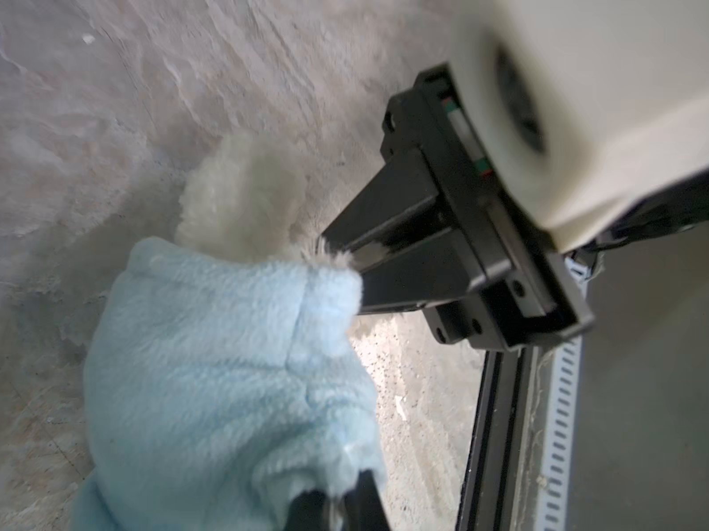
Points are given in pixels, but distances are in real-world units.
Between point (x=277, y=406) and point (x=456, y=165), the distance is 9.0 centimeters.
As for point (x=105, y=280) and point (x=567, y=431), the farther away is point (x=567, y=431).
Along the camera's viewing axis, point (x=415, y=45) is 38.2 centimeters out.
When point (x=456, y=165) and point (x=277, y=406) are compared by camera distance, the farther is point (x=456, y=165).
Looking at point (x=342, y=237) and point (x=278, y=266), the one further back is point (x=342, y=237).
